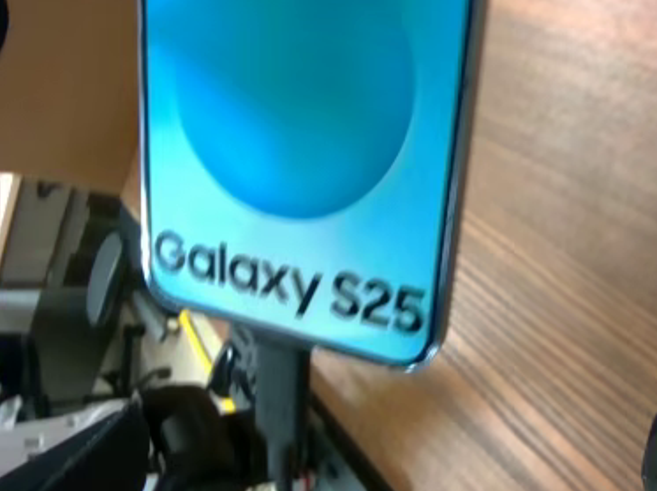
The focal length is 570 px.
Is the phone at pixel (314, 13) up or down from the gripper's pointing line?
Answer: It's up in the gripper's frame.
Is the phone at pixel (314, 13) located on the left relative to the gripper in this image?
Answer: yes
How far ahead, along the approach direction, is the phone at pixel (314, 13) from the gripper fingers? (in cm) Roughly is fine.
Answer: 4 cm along the approach axis.
